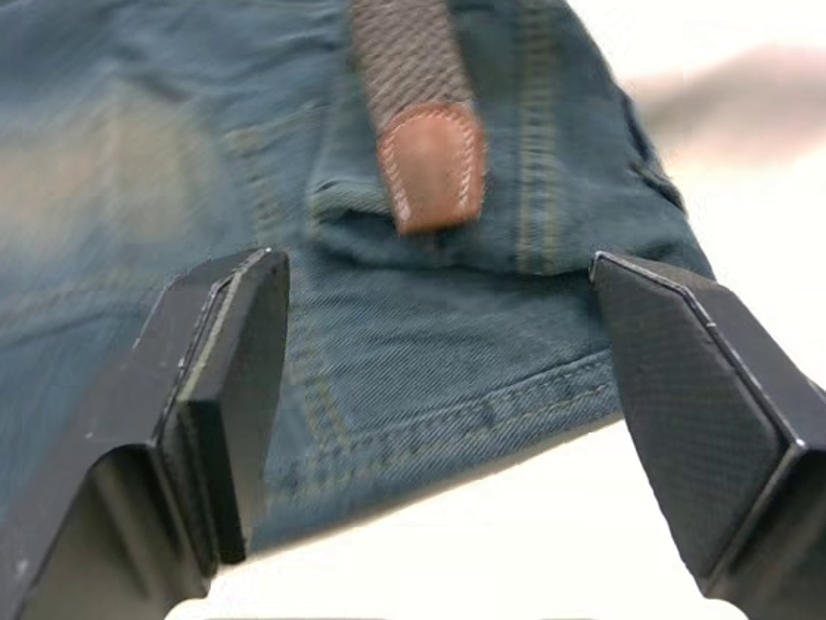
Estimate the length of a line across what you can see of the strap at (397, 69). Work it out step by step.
Real size ≈ 3.6 cm
Opposite edges: (362, 77), (460, 56)
Apparent size = √((460 − 362)² + (77 − 56)²) = 100 px
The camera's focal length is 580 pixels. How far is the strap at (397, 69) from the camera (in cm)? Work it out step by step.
Depth = focal length × real size ÷ apparent size = 580 × 3.6 ÷ 100 = 20.9 cm
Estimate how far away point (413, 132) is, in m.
0.187
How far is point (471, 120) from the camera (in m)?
0.189
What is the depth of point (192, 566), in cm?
6.2
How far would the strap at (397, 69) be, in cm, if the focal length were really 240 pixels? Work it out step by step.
Depth = focal length × real size ÷ apparent size = 240 × 3.6 ÷ 100 = 8.6 cm
